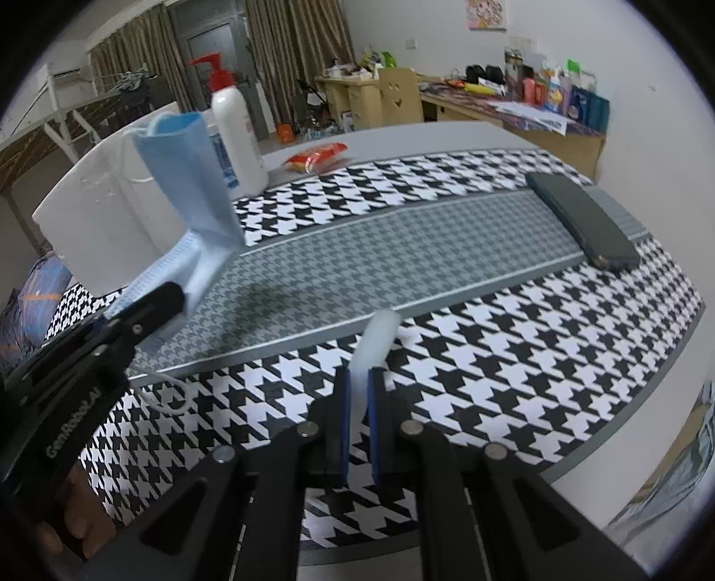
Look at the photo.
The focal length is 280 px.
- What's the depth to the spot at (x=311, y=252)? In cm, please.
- 21.9 cm
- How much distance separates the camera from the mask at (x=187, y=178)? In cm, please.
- 9.2 cm
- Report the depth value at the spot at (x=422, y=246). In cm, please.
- 20.6 cm
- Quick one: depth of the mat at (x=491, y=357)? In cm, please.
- 14.2 cm
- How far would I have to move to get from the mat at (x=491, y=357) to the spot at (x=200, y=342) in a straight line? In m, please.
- 0.196 m
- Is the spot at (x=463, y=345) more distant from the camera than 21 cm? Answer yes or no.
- no
